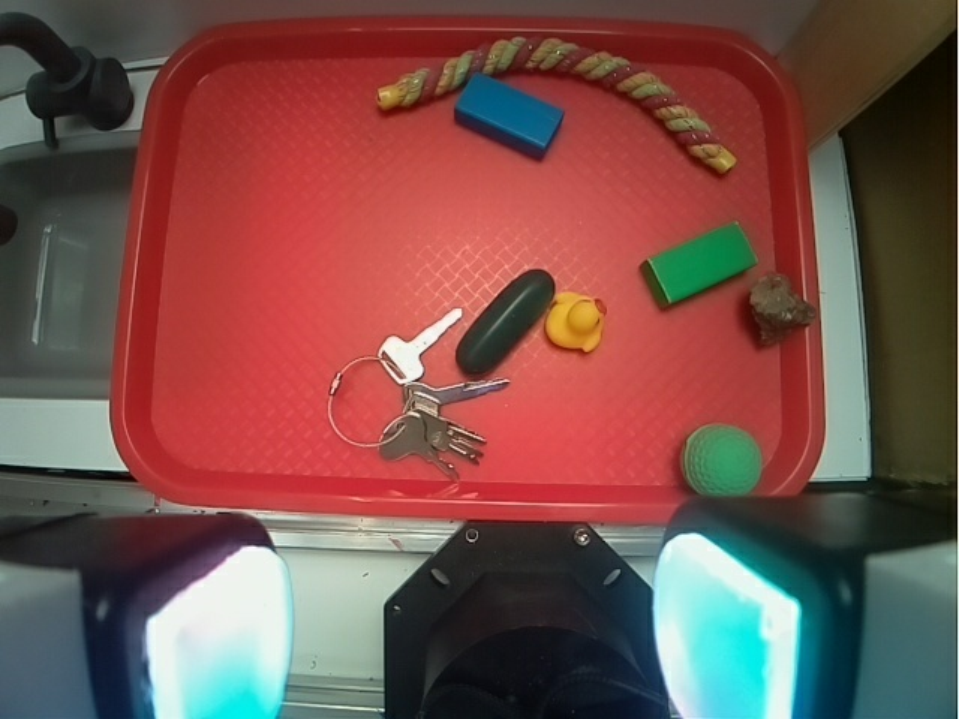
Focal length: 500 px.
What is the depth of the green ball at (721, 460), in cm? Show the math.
Physical size: about 4.1 cm
Endpoints: (682, 460), (761, 460)
Apparent size = 761 - 682 = 79 px
Depth = focal length * physical size / apparent size = 500 * 4.1 / 79 = 25.9 cm
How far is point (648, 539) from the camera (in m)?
0.280
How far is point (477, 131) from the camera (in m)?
0.303
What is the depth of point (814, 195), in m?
0.296
